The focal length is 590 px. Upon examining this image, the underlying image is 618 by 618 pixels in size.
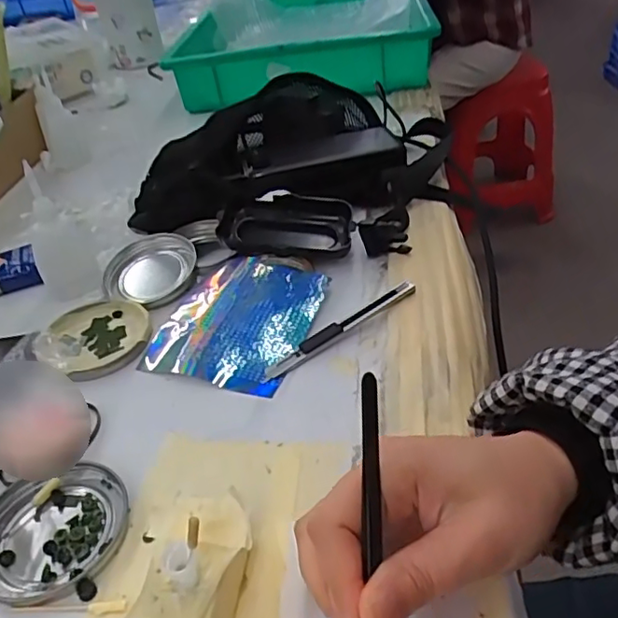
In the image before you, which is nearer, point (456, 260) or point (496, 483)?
point (496, 483)

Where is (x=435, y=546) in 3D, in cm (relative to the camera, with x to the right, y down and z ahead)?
(4.8, 9.0, 22.5)

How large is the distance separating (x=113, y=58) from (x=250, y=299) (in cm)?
90.9

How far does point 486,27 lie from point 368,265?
4.741ft

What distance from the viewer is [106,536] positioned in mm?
308

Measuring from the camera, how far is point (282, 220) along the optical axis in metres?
0.513

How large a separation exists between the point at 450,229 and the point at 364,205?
3.49 inches

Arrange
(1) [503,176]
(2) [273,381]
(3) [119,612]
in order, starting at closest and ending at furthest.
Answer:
1. (3) [119,612]
2. (2) [273,381]
3. (1) [503,176]

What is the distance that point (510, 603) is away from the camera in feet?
0.848

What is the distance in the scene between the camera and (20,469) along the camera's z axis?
0.341 m

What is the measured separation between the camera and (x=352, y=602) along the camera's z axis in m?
0.212

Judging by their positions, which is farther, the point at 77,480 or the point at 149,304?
the point at 149,304

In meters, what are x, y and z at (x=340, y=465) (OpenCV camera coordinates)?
(0.017, 0.087, 0.330)

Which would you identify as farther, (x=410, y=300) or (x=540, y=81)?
(x=540, y=81)

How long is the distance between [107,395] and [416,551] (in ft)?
0.803

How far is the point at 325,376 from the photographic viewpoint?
1.277 ft

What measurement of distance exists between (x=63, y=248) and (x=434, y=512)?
374mm

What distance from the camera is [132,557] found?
0.976ft

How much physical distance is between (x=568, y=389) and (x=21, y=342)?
37.2 centimetres

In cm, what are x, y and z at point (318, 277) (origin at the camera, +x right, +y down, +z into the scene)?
(0.8, -2.4, 46.0)

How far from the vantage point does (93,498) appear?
0.329 meters

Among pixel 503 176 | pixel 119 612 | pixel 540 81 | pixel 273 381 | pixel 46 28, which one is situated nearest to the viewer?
pixel 119 612

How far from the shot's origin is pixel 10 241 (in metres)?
0.596
